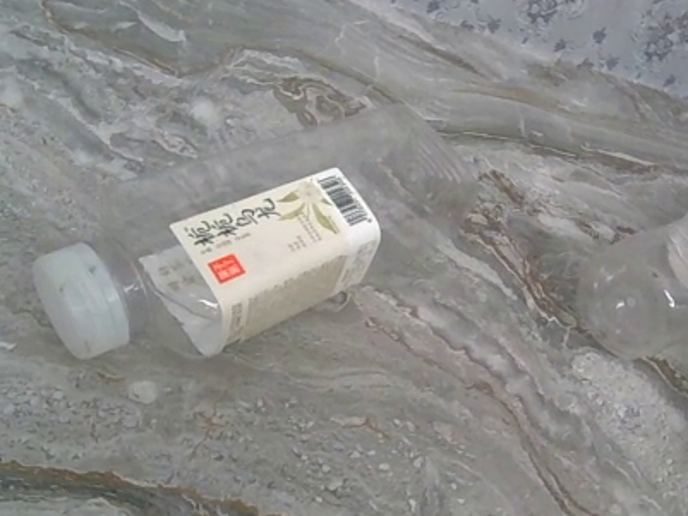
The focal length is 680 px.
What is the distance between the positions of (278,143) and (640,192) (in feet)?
0.841

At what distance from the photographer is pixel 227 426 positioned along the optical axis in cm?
26.8

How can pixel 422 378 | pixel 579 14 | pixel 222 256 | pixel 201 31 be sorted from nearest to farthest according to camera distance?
pixel 222 256
pixel 422 378
pixel 201 31
pixel 579 14

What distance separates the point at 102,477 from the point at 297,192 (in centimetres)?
13.1

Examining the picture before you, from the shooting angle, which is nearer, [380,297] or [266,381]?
[266,381]

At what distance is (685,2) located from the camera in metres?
0.535

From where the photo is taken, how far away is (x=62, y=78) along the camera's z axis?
367 mm

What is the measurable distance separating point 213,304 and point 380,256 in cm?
11.8

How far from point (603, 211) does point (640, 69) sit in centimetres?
22.4

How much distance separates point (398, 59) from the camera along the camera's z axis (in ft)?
1.542

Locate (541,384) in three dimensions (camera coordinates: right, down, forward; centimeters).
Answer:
(9.8, 6.3, 32.3)

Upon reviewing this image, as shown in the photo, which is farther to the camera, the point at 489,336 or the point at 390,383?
the point at 489,336

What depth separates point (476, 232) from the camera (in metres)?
0.381

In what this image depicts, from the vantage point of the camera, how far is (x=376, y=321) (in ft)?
1.054

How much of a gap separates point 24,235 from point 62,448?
9.9 cm

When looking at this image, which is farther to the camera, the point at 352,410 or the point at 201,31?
the point at 201,31

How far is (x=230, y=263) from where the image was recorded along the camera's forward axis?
26.0 cm

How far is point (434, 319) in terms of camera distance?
0.332 m

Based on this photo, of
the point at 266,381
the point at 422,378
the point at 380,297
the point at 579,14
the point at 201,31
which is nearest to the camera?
the point at 266,381

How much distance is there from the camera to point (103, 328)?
0.247m

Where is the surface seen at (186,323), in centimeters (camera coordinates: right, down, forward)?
(-5.7, 2.4, 25.5)

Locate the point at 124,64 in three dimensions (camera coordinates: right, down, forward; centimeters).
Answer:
(-11.6, -10.2, 38.7)

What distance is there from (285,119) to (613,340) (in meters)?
0.218
